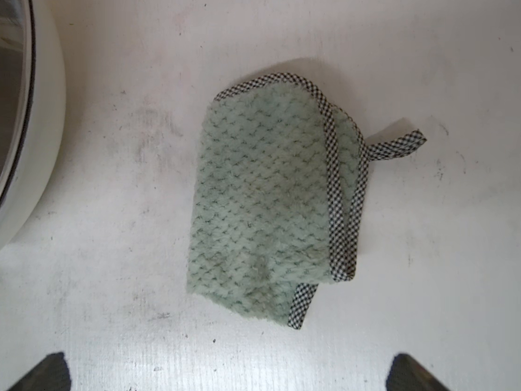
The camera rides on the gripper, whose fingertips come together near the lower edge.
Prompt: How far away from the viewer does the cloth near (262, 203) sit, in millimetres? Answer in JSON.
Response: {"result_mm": 207}

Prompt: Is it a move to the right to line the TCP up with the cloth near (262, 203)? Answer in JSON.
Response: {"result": true}

